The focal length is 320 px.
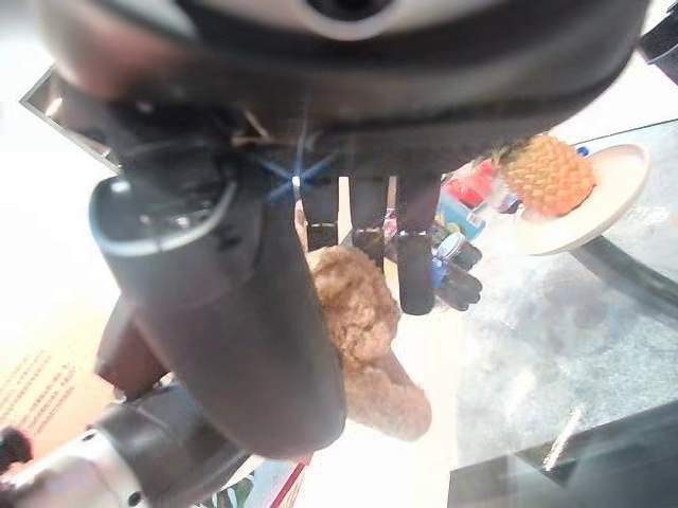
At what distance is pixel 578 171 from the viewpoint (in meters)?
0.402

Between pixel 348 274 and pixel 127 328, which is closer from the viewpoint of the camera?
pixel 348 274

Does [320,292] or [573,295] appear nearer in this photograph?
[320,292]

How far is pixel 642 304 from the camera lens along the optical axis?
307 mm

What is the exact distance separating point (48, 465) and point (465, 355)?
1.443 feet

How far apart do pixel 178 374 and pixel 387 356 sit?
0.209 feet

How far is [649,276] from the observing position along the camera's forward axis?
31.6 cm

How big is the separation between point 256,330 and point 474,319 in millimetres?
488

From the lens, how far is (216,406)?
71 mm

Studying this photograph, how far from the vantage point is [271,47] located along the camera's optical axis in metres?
0.041

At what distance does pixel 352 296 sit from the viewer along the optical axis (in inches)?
4.02

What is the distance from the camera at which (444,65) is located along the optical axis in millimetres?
44

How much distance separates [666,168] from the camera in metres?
0.384

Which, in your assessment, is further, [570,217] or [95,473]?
[570,217]

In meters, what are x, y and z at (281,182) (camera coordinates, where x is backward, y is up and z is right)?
(-0.062, 0.016, -0.011)

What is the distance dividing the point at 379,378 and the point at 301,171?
6.9 centimetres

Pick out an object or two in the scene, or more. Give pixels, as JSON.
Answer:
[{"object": "pineapple", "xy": [561, 180]}]

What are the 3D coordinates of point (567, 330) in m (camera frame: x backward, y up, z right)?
(-0.354, -0.074, 0.255)
